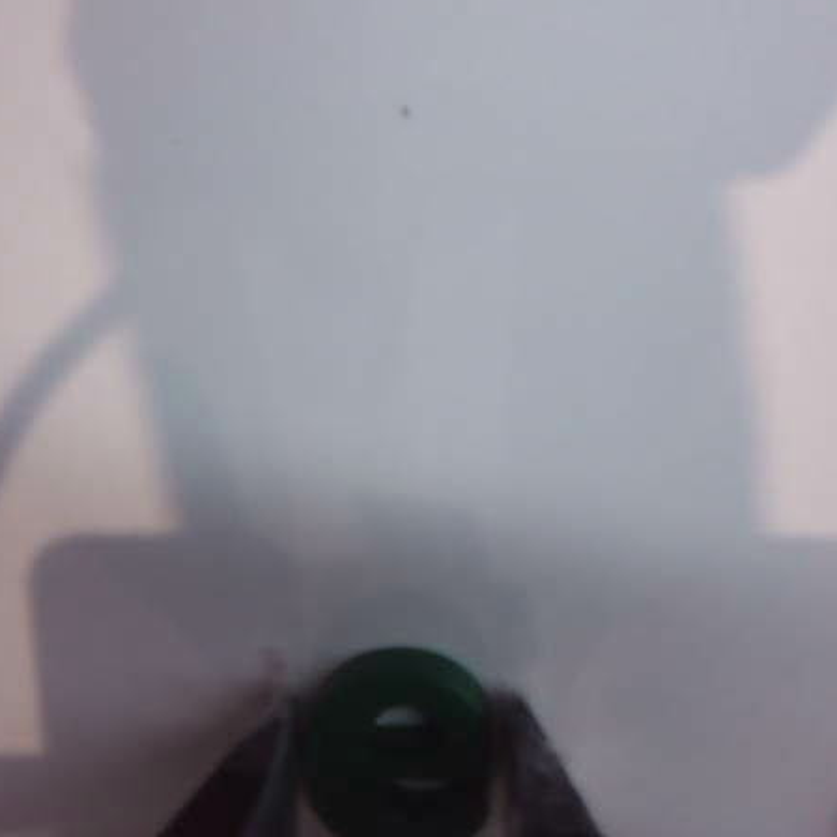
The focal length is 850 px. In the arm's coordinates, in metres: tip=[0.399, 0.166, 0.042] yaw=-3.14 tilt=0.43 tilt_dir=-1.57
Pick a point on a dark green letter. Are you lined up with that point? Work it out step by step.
Dark green letter: pixel (395, 737)
Where the gripper would land: (398, 716)
Gap right in the image ≈ 0.000 m
Gap up in the image ≈ -0.002 m
Image right, in the arm's axes = (cos(yaw), sin(yaw)) = (cos(-3.14), sin(-3.14)) = (-1.000, -0.002)
Image up, in the arm's axes = (-sin(yaw), cos(yaw)) = (0.002, -1.000)
Move = gap right × image right + gap up × image up = 0.000 × (-1.000, -0.002) + (-0.002) × (0.002, -1.000) = (0.000, 0.002) m
Target = tip + move = (0.399, 0.166) + (0.000, 0.002) = (0.399, 0.168) m
Length of the move = √(0.000² + 0.002²) = 0.002 m
Lined up (within 0.02 m)? 0.002 < 0.02, so yes
